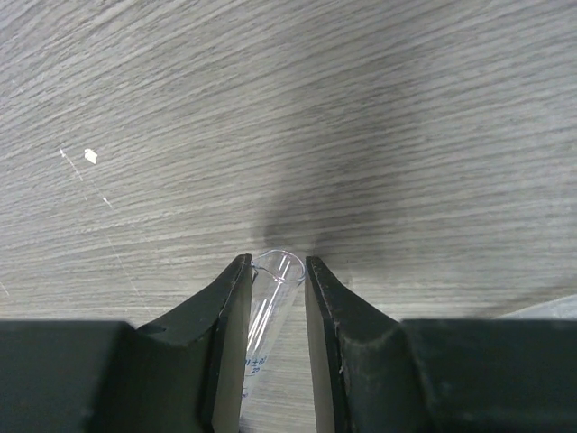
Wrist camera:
Operator: Given the surface at (431, 32) and the surface at (335, 120), return the one closer to the camera.
Robot: Closer: the surface at (431, 32)
Operator: Distance from camera: which is greater, the surface at (79, 281) or the surface at (206, 417)?
Robot: The surface at (79, 281) is the more distant one.
Operator: How far does the camera sit from the surface at (340, 101)?
Robot: Its depth is about 11.9 centimetres.
Operator: distance from camera to the surface at (347, 163)?
Robot: Close to 12.8 centimetres.
Operator: Next, the distance between the surface at (79, 281) and the surface at (335, 120).
Robot: Just about 20.0 centimetres.
Operator: Estimate the distance from the camera to the surface at (192, 94).
Robot: It's 13.8 centimetres away.
